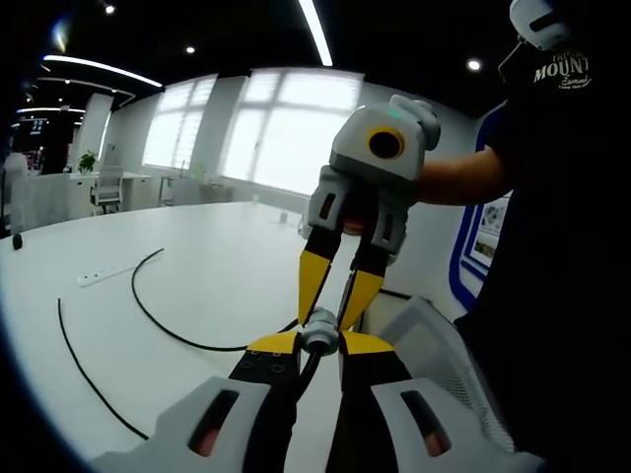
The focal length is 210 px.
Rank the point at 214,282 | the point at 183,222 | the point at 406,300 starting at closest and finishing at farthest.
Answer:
the point at 214,282 → the point at 183,222 → the point at 406,300

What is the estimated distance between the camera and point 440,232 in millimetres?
2188

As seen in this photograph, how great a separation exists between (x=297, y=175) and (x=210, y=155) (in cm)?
153.6

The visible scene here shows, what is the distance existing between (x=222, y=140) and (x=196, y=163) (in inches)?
24.62

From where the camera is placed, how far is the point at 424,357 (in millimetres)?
245

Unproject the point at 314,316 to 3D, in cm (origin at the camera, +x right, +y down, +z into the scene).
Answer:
(-0.3, 5.1, 13.2)

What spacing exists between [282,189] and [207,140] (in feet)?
5.417

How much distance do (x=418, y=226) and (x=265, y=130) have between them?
2.369m

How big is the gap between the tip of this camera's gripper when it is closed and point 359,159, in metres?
0.132

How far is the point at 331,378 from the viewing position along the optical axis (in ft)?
0.973

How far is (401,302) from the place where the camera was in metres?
2.402

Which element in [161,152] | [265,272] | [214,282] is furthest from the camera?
[161,152]

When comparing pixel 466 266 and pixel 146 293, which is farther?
pixel 466 266

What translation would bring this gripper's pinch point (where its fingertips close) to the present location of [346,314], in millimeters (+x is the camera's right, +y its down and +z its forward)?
(15, -7, 18)

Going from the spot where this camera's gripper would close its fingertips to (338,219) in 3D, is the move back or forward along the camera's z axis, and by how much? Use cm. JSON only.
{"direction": "forward", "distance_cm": 4.8}

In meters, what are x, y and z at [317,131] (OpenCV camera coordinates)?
(-0.008, -1.376, 2.410)

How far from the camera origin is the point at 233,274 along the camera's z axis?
570 mm

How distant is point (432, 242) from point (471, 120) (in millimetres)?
1752

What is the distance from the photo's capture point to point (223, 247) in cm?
74.1

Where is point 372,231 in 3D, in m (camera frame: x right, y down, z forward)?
(0.043, -0.007, 0.164)

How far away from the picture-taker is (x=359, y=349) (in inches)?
3.44

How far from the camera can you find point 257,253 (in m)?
0.786

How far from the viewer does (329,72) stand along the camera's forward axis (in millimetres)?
2205

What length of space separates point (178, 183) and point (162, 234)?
986mm

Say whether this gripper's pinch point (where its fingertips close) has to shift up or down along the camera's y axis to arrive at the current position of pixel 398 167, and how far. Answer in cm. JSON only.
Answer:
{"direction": "up", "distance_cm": 11.6}

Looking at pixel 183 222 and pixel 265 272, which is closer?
pixel 265 272

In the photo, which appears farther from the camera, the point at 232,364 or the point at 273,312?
the point at 273,312
